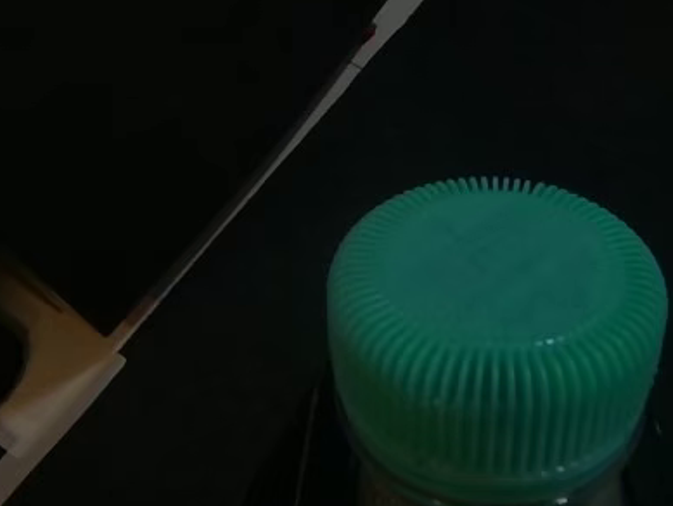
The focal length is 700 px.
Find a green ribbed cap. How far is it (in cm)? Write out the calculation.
Position in the image: (497, 307)
Endpoints: (331, 342), (660, 342)
Apparent size = 660 - 331 = 329 px
Physical size ≈ 3.1 cm
Depth = focal length × physical size / apparent size = 700 × 3.1 / 329 = 6.6 cm
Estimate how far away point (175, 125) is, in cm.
47.0
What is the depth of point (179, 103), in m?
0.459
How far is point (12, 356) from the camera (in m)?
0.562
